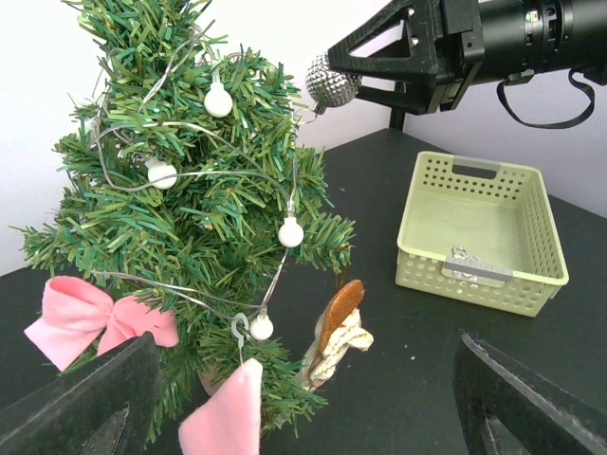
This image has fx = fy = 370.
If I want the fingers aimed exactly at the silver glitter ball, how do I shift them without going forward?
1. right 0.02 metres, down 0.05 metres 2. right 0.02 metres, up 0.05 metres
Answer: 2.
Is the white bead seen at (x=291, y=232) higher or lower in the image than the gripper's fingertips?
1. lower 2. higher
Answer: 2.
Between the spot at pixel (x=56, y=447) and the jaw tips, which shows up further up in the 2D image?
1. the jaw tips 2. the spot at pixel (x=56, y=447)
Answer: 1.
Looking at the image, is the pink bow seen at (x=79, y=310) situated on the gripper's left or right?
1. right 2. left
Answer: 2.
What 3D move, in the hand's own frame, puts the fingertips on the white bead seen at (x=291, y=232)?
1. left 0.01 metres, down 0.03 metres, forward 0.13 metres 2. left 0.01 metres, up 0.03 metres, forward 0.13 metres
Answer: 1.
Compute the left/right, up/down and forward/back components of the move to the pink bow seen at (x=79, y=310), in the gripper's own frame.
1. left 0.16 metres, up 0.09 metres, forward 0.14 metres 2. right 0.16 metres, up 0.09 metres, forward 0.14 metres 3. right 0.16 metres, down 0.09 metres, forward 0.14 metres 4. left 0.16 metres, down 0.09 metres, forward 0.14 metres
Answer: 4.
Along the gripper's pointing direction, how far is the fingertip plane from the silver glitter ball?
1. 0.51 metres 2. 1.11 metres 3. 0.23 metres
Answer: 3.
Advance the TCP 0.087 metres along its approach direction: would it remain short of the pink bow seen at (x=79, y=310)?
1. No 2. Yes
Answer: 2.
